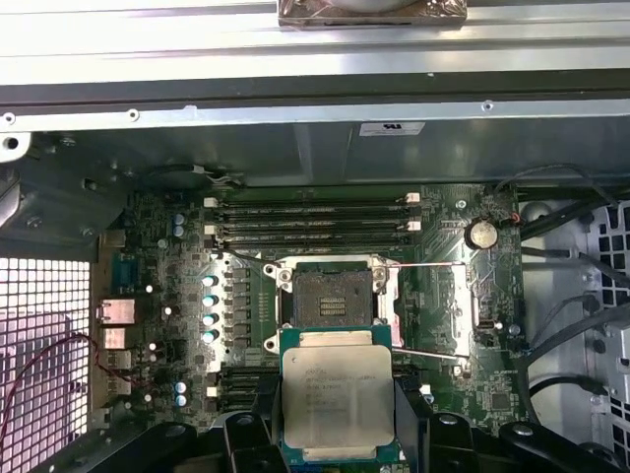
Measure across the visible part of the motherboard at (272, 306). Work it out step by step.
Actual size ≈ 30.0 cm
Edge pixels: (101, 304), (523, 309)
Size in pixels = √((523 - 101)² + (309 - 304)²) = 422 px
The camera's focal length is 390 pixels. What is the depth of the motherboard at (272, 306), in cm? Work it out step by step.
Depth = focal length × actual size / size in pixels = 390 × 30.0 / 422 = 27.7 cm
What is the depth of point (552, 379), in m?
0.289
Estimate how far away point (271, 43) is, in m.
0.315
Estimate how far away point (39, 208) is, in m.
0.185
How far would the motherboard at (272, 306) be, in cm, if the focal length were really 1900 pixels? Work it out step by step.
Depth = focal length × actual size / size in pixels = 1900 × 30.0 / 422 = 135.1 cm
